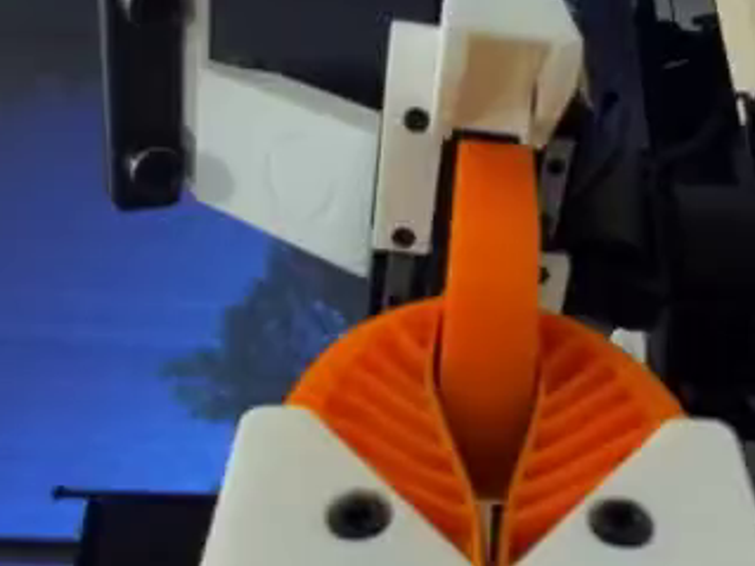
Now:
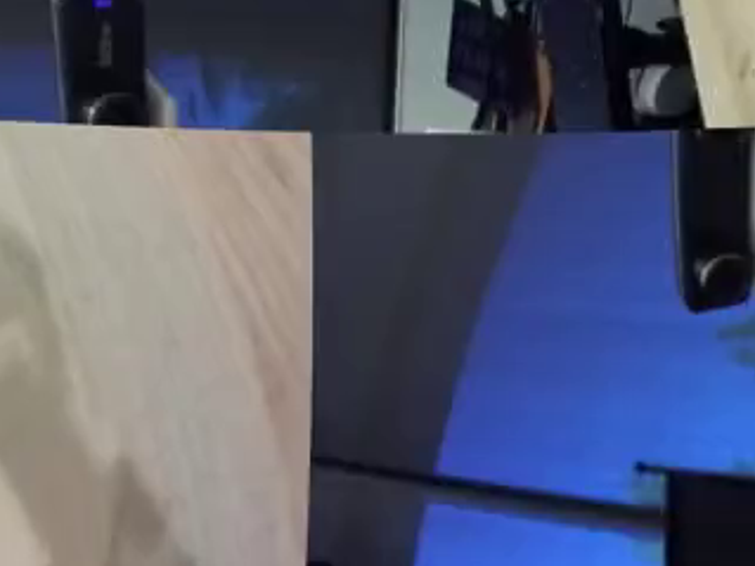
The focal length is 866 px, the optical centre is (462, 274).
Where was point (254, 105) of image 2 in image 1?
hidden
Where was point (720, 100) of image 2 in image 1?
[746, 55]
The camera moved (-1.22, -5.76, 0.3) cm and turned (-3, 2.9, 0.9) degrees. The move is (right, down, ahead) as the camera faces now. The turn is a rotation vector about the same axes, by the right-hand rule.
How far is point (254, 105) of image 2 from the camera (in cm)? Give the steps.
Same point in image 1: hidden, so can't triangulate
Estimated depth ≈ 217.5 cm
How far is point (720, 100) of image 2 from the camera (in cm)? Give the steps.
Same point in image 1: (746, 55)
Lens distortion: small
With the camera's turn undone = (746, 55) rotated by (3, -2.9, -0.9) degrees = (698, 6)
Parallax in y = 6 - 100 = -94 px
Pixels from centre = 6 - 274 = -268 px
Depth = (focal length × move down - pixels from centre × move ahead) / parallax = (866 × (-5.76) - (-268) × 0.3) / (-94) = (-4988.16 - (-80.4)) / (-94) = -4907.76 / (-94) = 52.2 cm
